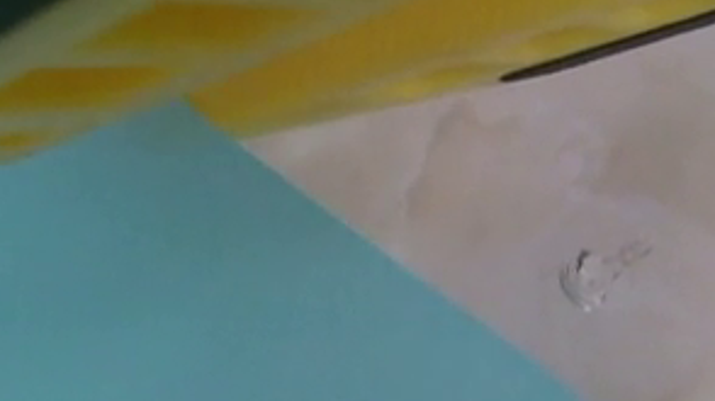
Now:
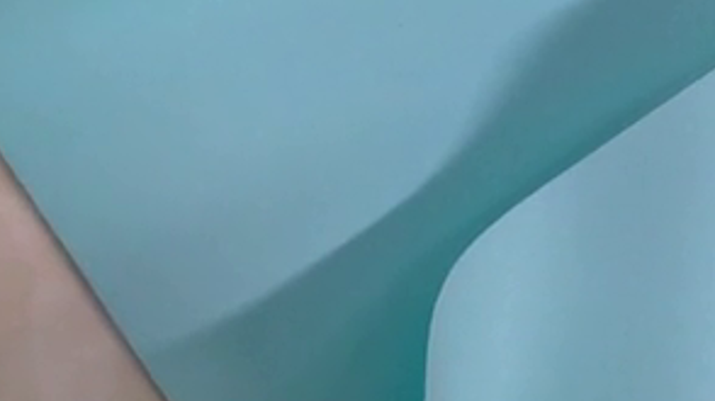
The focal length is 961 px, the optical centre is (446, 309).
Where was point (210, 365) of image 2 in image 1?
out of view
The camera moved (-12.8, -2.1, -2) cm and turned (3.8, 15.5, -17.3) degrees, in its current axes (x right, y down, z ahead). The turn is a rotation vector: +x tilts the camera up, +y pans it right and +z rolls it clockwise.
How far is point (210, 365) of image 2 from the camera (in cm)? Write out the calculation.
Match in image 1: out of view, so can't triangulate
Estimated depth ~ 9.4 cm
